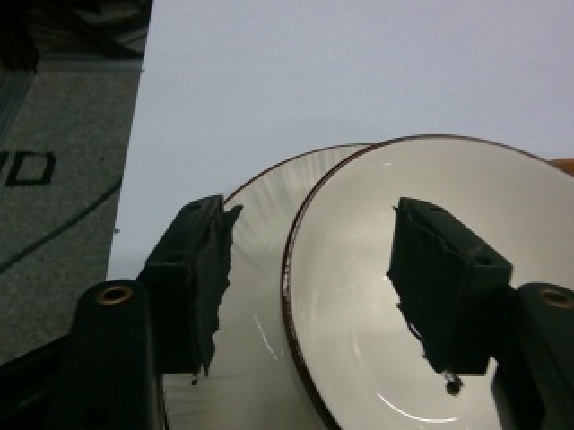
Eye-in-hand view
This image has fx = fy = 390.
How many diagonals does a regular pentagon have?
A regular pentagon has five diagonals.

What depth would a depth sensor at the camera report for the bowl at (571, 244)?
16.5 cm

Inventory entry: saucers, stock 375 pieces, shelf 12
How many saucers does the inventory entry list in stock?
375 pieces

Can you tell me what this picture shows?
Two dark gripper fingers are held over a pair of overlapping cream-coloured dishes with dark rims, on a white surface with a grey floor to the left.

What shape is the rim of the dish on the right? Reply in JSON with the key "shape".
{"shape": "round"}

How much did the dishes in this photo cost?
The photo doesn't show what they cost, so I can't tell.

